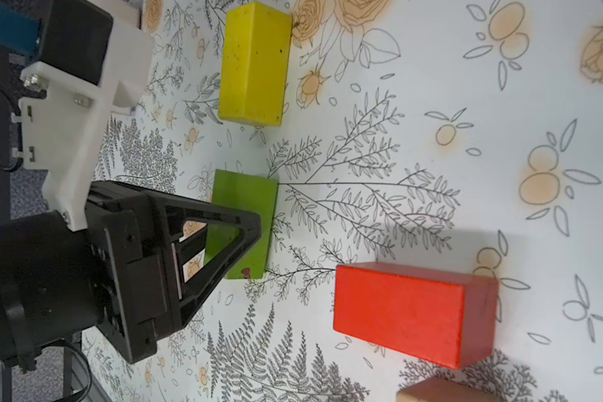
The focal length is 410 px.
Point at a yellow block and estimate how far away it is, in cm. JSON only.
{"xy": [256, 55], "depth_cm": 23.9}
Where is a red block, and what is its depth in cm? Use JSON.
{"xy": [424, 312], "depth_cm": 15.7}
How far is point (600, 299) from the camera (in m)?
0.139
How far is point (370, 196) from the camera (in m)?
0.209
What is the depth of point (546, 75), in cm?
14.9
